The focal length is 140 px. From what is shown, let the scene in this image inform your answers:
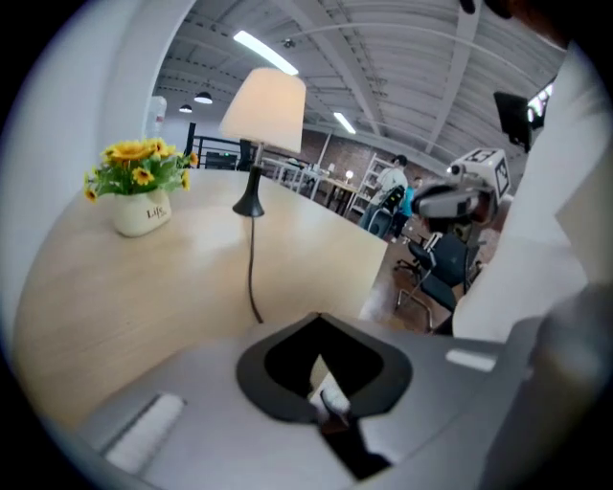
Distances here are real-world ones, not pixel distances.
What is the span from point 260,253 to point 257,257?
0.053 ft

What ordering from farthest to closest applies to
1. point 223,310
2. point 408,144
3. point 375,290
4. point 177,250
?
point 408,144 > point 375,290 > point 177,250 > point 223,310

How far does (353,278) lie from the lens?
0.317 metres

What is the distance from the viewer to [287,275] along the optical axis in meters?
0.255

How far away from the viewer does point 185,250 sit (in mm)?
207

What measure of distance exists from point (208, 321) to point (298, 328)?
0.130 metres

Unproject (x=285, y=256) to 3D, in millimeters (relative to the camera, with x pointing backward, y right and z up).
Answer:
(-297, -47, -30)

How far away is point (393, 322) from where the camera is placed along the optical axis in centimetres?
122.0

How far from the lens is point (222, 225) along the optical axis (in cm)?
30.9

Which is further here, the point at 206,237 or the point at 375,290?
the point at 375,290

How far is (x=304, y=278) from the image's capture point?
262 millimetres

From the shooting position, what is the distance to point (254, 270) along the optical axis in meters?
0.236

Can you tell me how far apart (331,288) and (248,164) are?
9.731 feet

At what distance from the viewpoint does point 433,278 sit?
47.90 inches

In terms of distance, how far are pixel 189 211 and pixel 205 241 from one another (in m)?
0.141

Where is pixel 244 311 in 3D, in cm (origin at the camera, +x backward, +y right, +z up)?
(-16.9, -8.3, -9.0)

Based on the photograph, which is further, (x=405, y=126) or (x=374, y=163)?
(x=374, y=163)

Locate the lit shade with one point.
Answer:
(265,108)
